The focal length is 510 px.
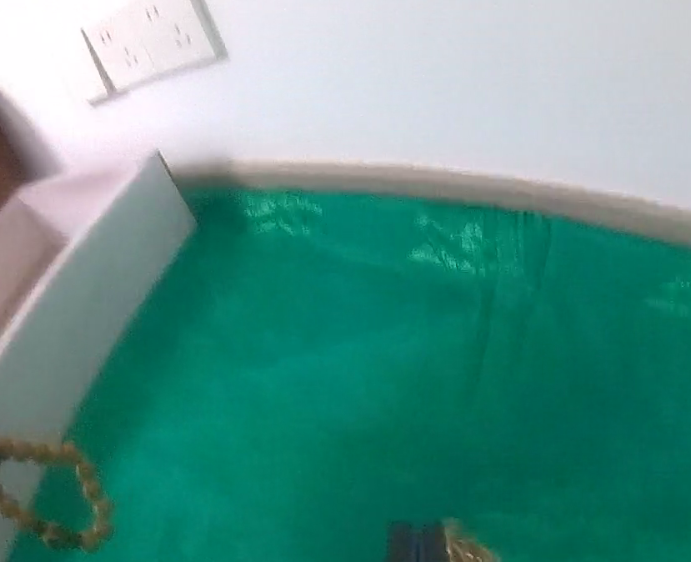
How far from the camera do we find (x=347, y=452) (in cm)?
29.2

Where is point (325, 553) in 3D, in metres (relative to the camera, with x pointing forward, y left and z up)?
(0.250, 0.014, -0.146)

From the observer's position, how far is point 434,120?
14.67 inches

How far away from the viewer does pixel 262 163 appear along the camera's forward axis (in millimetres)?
492

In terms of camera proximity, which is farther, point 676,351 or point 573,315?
point 573,315

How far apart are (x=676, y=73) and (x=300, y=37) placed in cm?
26.8

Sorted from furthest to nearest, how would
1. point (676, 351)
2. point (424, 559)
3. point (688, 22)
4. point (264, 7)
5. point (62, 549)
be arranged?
point (264, 7), point (62, 549), point (676, 351), point (688, 22), point (424, 559)

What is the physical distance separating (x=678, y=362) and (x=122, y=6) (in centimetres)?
54.4

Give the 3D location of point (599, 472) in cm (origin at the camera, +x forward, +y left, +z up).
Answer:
(23.6, -13.6, -9.9)

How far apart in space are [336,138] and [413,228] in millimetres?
108

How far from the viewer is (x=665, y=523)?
203 millimetres

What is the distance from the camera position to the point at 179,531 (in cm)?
28.4

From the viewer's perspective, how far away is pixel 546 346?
0.30m

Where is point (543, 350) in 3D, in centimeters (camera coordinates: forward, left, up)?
(30.2, -12.3, -4.1)

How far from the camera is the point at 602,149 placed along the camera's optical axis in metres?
0.32

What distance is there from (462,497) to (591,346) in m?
0.13

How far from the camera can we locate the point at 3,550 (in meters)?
0.31

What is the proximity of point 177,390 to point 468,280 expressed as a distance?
0.762 feet

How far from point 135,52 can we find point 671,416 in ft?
1.78

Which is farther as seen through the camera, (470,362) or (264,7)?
(264,7)

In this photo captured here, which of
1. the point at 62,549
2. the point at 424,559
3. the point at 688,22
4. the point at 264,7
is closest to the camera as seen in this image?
the point at 424,559

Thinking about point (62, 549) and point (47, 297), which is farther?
point (47, 297)

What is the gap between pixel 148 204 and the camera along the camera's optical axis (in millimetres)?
472
